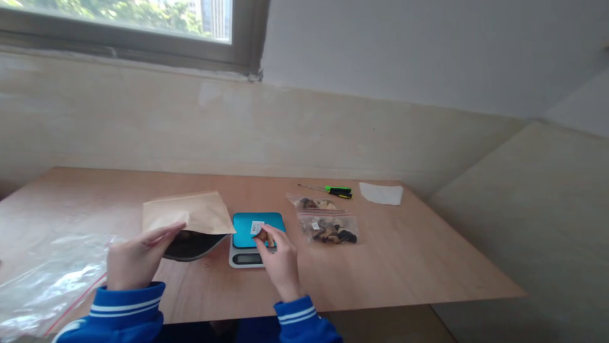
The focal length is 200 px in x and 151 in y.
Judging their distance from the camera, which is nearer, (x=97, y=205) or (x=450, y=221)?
(x=97, y=205)

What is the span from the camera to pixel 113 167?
0.565m

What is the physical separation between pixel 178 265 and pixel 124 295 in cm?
18.6

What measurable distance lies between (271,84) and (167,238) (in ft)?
1.636

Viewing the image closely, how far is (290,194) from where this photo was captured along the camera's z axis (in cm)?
62.7

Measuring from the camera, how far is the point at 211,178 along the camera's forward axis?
0.623m

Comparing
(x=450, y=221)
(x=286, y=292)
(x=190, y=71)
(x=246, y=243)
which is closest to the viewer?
(x=286, y=292)

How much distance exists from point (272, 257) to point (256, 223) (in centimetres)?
16.6

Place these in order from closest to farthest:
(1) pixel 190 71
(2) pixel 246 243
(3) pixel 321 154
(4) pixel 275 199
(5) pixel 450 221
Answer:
(2) pixel 246 243 < (1) pixel 190 71 < (4) pixel 275 199 < (3) pixel 321 154 < (5) pixel 450 221

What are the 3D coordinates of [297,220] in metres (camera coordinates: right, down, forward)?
(-0.019, 0.179, 0.533)

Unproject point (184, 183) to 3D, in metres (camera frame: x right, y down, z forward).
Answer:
(-0.378, 0.051, 0.578)

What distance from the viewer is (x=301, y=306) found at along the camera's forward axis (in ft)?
0.892

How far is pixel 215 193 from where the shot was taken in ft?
1.679

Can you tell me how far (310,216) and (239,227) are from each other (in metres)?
0.196

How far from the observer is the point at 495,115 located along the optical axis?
0.749m

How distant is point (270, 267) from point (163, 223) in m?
0.219

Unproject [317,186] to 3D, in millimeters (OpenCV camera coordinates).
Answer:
(43, 72, 731)

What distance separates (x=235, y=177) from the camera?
25.66 inches

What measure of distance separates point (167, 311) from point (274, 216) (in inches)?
12.38

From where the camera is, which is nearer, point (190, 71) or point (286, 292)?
point (286, 292)

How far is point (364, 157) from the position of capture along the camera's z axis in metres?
0.729

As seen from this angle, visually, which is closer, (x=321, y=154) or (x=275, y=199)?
(x=275, y=199)

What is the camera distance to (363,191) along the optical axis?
767mm
